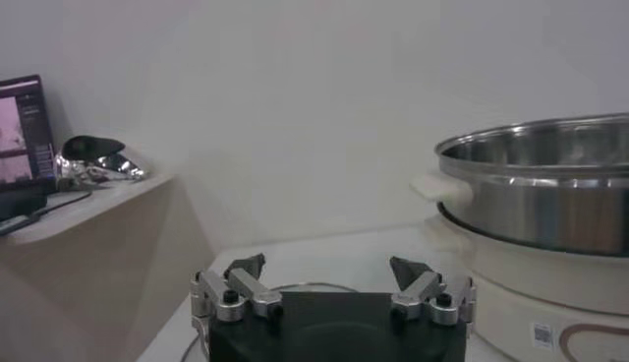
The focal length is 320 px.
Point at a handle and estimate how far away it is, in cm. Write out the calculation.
Pixel: (437, 186)
Edge pixels: (411, 185), (470, 187)
Apparent span = sqrt((470 - 411)^2 + (187 - 185)^2) = 59 px
Physical span ≈ 6.4 cm
Distance from the camera = focal length * physical span / apparent span = 320 * 6.4 / 59 = 34.7 cm
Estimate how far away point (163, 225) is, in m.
0.789
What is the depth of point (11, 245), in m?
0.426
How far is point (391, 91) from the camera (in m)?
0.677
